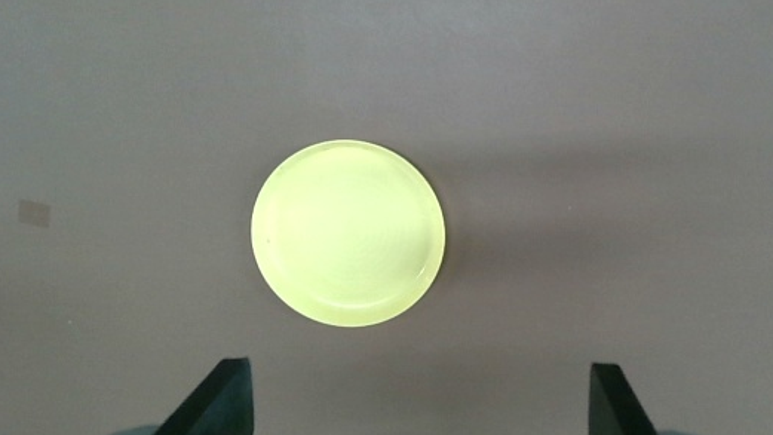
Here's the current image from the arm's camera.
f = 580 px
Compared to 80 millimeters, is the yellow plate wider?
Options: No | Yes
Yes
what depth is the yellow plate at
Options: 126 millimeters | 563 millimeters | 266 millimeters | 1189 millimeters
563 millimeters
